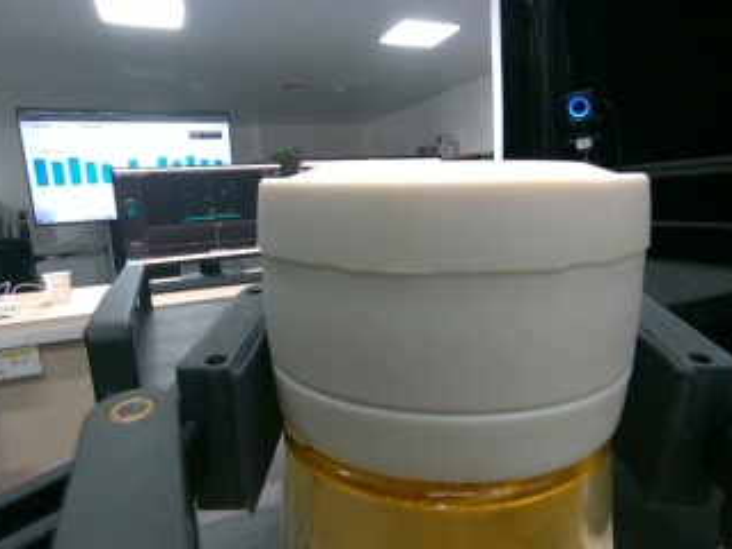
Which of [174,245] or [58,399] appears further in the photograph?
[174,245]

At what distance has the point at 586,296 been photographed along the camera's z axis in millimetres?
61

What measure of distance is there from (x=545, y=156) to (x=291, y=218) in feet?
4.04

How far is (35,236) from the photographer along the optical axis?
382.0 centimetres

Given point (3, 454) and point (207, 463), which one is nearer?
point (207, 463)

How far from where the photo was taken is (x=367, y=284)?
2.40 inches

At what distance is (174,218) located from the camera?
1.68 meters

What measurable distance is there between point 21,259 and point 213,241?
2.92m

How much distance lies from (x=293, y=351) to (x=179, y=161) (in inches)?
154.37

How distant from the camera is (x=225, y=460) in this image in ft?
0.25

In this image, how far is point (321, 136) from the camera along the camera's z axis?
501.0 centimetres

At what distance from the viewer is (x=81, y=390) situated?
135.6 centimetres

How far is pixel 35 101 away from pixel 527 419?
5.25m

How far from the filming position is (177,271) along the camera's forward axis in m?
1.76

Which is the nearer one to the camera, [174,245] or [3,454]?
[3,454]

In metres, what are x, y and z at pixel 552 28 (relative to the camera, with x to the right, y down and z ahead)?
(0.441, -0.582, 1.146)

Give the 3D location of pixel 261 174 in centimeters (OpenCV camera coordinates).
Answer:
(-35.2, -33.9, 171.7)

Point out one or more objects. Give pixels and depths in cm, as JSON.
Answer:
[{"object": "jar", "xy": [449, 344], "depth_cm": 6.0}]
